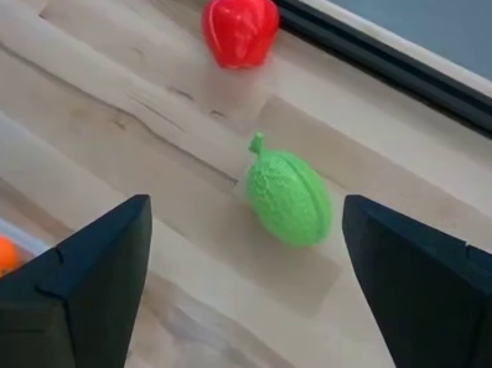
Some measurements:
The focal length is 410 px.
**Question:** Tell me how long the green wrinkled fruit at x=286, y=190 is, end to end. Give it in mm.
**Answer:** 67 millimeters

